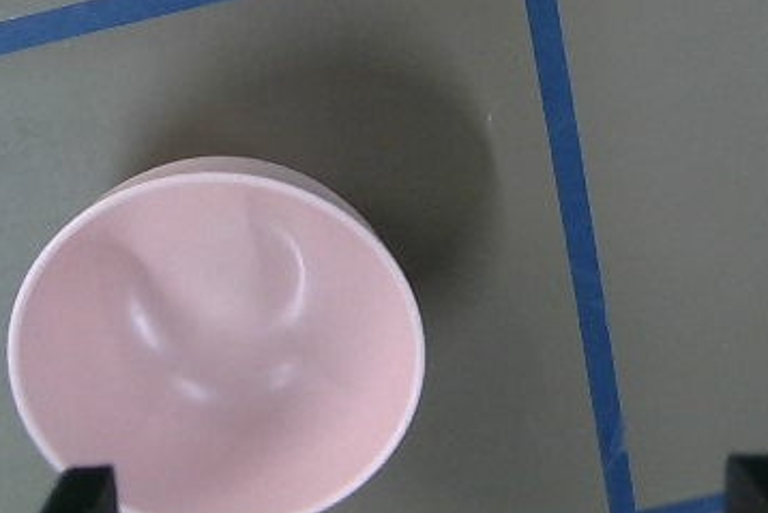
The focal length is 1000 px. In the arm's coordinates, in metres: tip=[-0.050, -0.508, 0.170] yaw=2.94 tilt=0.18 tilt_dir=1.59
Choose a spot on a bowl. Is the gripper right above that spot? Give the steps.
Bowl: pixel (215, 333)
Spot straight below the gripper: (359, 158)
Error right in the image: about -0.051 m
Error up in the image: about -0.060 m
Image right, in the arm's axes = (cos(yaw), sin(yaw)) = (cos(2.94), sin(2.94)) = (-0.980, 0.200)
Image up, in the arm's axes = (-sin(yaw), cos(yaw)) = (-0.200, -0.980)
Move = error right * image right + error up * image up = -0.051 * (-0.980, 0.200) + (-0.060) * (-0.200, -0.980) = (0.062, 0.049) m
Goal = tip + move = (-0.050, -0.508) + (0.062, 0.049) = (0.012, -0.459) m
Distance to move = sqrt(0.062^2 + 0.049^2) = 0.079 m
Lined up (within 0.02 m)? 0.079 >= 0.02, so no
